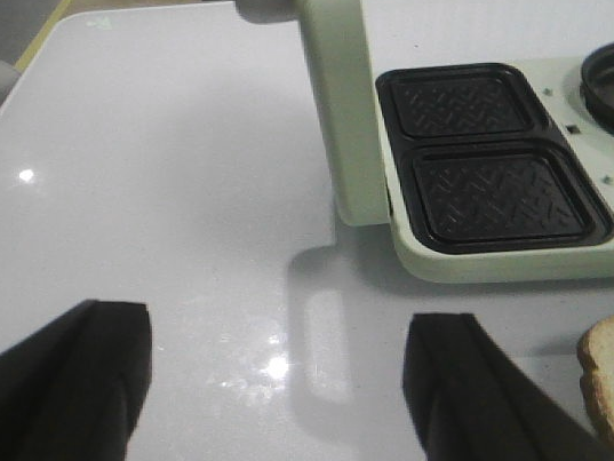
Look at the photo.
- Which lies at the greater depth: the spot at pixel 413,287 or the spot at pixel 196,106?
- The spot at pixel 196,106.
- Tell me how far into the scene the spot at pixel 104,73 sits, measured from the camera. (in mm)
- 713 mm.
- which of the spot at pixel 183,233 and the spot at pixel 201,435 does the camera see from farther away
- The spot at pixel 183,233.
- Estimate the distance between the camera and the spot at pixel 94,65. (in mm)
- 733 mm.
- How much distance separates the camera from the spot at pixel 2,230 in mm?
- 511 mm.
